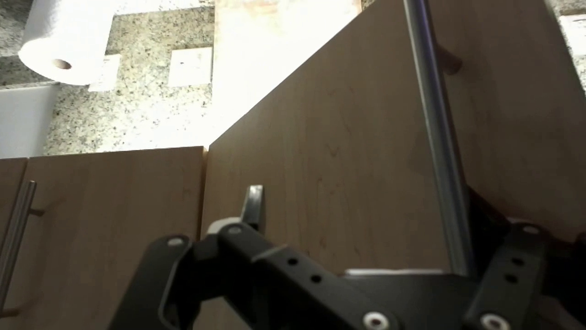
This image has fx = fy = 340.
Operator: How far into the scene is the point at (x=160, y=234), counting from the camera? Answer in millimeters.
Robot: Approximately 443 millimeters.
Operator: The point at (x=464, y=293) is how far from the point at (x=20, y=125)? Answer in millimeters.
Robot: ~1149 millimeters
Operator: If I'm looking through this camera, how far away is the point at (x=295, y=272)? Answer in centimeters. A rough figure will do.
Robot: I'd say 9 centimeters.
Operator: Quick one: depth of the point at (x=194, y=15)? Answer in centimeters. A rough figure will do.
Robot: 97 centimeters.
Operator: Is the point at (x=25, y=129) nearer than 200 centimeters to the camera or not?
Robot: Yes.
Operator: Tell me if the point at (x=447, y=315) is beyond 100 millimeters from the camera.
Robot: No.
